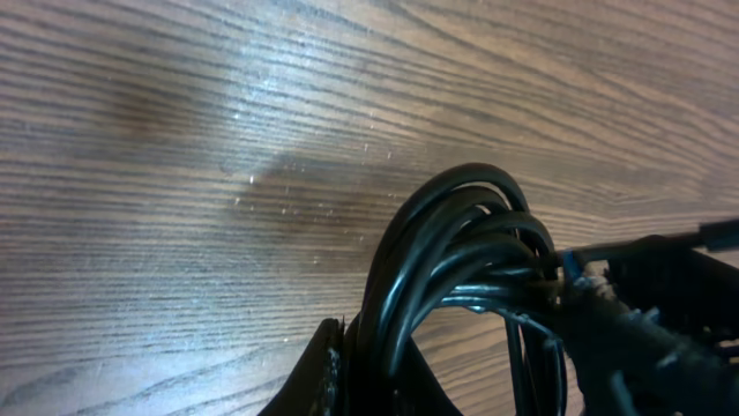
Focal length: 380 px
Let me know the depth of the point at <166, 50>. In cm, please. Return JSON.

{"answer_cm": 13.4}

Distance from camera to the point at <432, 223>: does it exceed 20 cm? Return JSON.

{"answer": false}

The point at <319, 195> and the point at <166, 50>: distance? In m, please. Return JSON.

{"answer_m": 0.081}

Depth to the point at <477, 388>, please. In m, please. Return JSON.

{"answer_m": 0.251}

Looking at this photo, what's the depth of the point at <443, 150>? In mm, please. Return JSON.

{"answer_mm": 194}

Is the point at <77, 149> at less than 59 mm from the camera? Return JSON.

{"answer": false}

